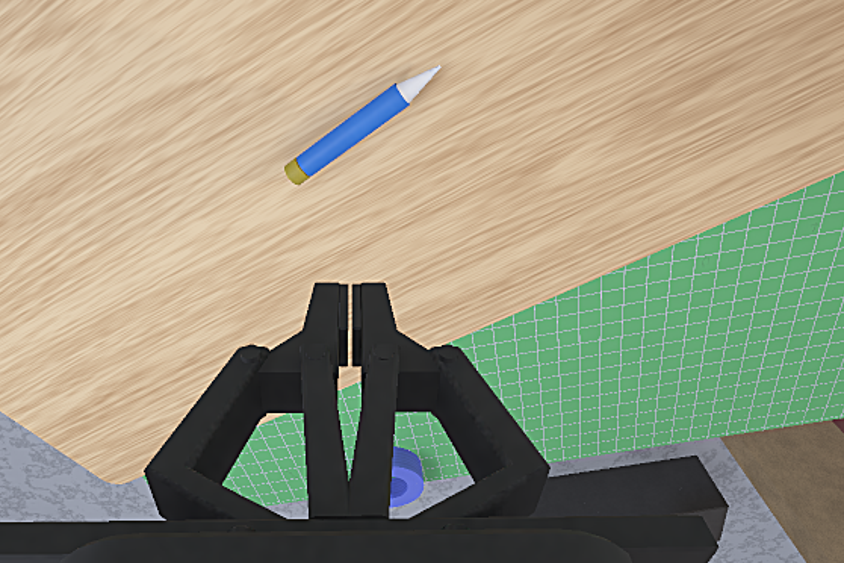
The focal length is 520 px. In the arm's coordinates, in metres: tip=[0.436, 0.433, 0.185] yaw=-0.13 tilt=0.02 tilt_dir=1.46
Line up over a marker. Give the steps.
Marker: at (356, 127)
Where the gripper would land: (351, 121)
Error right in the image ≈ 0.003 m
Error up in the image ≈ -0.003 m
Image right, in the arm's axes = (cos(yaw), sin(yaw)) = (cos(-0.13), sin(-0.13)) = (0.992, -0.130)
Image up, in the arm's axes = (-sin(yaw), cos(yaw)) = (0.130, 0.992)
Move = error right · image right + error up · image up = 0.003 · (0.992, -0.130) + (-0.003) · (0.130, 0.992) = (0.003, -0.003) m
Target = tip + move = (0.436, 0.433) + (0.003, -0.003) = (0.439, 0.430) m
Distance to move = √(0.003² + (-0.003)²) = 0.004 m
Already lined up (within 0.02 m)? 0.004 < 0.02, so yes
